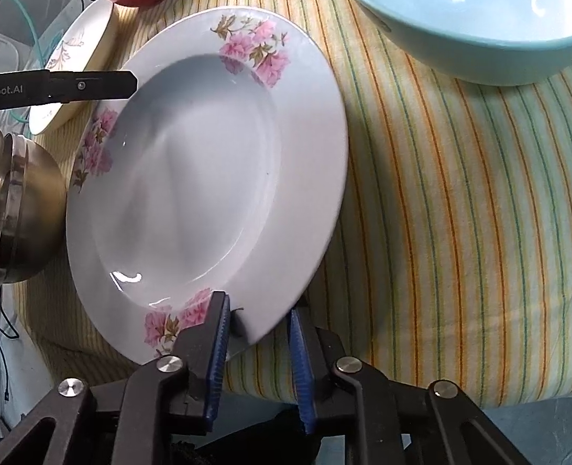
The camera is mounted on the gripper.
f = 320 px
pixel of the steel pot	x=27, y=209
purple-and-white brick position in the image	Purple-and-white brick not visible
